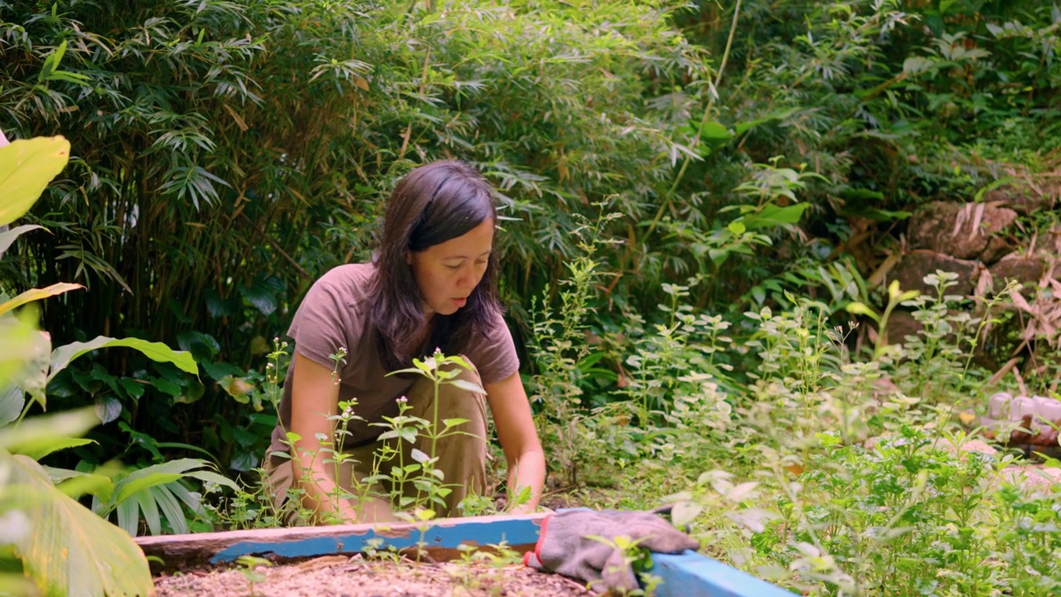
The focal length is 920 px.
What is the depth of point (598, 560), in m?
1.34
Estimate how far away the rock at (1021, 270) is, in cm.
496.9
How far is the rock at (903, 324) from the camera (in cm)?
525.8
